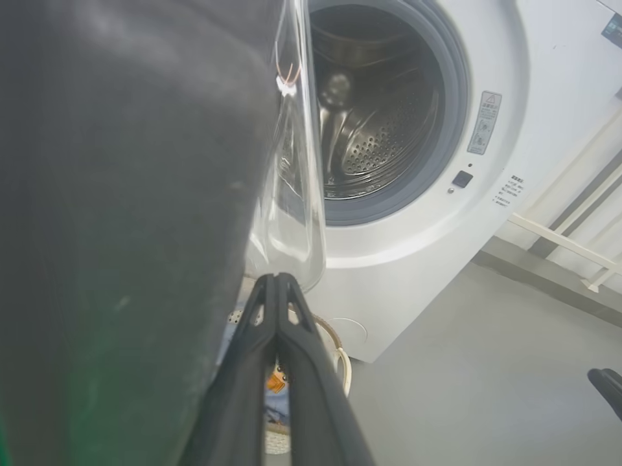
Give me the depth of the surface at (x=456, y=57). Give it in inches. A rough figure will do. 16 inches
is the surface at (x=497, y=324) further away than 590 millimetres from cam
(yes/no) Yes
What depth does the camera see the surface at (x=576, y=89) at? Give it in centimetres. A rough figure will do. 40 centimetres
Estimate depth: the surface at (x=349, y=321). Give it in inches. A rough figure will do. 25 inches
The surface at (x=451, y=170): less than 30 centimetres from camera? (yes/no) No
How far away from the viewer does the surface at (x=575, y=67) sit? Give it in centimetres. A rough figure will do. 39 centimetres
